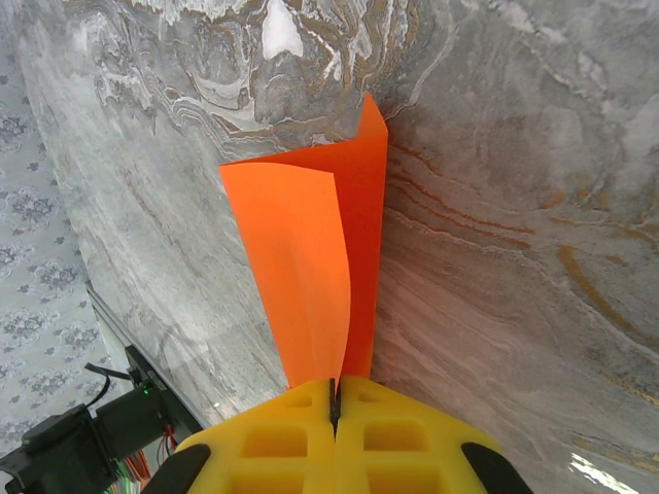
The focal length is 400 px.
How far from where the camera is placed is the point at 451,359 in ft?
0.394

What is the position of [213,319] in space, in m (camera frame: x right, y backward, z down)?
(-0.076, -0.261, 0.047)

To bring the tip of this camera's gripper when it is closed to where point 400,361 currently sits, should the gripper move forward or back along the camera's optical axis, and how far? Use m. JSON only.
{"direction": "forward", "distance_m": 0.045}

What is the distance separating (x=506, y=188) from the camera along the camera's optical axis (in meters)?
0.091

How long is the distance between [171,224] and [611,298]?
0.799 feet

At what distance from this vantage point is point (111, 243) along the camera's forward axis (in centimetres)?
40.8

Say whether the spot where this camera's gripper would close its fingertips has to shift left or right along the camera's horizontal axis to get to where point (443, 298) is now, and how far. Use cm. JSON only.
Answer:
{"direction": "right", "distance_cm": 3.1}

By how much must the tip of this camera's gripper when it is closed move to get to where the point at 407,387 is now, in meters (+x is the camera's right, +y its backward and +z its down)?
(0.025, -0.046, 0.013)

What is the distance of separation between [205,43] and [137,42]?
0.241ft

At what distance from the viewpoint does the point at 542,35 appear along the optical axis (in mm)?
76

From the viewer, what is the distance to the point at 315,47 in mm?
120

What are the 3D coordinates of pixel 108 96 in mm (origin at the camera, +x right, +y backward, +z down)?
(-152, -272, -103)

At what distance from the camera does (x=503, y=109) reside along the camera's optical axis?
0.282ft

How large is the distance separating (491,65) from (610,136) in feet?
0.091

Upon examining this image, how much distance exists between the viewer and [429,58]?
3.72 inches

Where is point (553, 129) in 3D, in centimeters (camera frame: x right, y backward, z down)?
(4.5, -8.0, -2.4)

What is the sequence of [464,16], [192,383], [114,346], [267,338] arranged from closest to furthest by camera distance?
[464,16] → [267,338] → [192,383] → [114,346]

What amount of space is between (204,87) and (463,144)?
0.414ft

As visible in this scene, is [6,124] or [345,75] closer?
[345,75]

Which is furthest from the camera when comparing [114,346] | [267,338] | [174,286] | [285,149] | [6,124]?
[114,346]

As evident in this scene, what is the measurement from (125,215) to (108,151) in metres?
0.054

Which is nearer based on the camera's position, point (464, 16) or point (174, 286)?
point (464, 16)

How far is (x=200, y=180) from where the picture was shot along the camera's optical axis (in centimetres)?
20.8

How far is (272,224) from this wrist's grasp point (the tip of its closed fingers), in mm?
52

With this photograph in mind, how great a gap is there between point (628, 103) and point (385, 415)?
0.070 meters

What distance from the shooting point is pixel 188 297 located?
0.284m

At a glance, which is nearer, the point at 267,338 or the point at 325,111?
the point at 325,111
